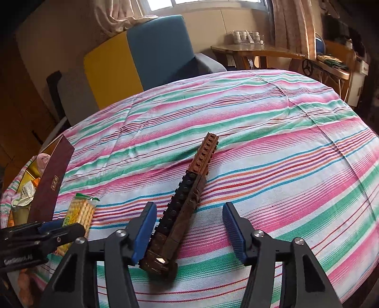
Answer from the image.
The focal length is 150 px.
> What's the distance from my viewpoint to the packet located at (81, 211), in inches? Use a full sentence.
The packet located at (81, 211) is at a depth of 5.3 inches.
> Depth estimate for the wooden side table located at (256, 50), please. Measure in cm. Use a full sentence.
The wooden side table located at (256, 50) appears at a camera distance of 51.0 centimeters.
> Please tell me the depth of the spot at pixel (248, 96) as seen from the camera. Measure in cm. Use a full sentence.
The range from the camera to the spot at pixel (248, 96) is 24.3 centimeters.
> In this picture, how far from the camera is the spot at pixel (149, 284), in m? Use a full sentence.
Relative to the camera, the spot at pixel (149, 284) sits at a depth of 0.090 meters.
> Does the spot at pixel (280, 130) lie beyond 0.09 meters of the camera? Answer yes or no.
yes
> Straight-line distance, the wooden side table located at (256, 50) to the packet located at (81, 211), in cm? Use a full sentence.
The distance separating the wooden side table located at (256, 50) and the packet located at (81, 211) is roughly 89.1 centimeters.
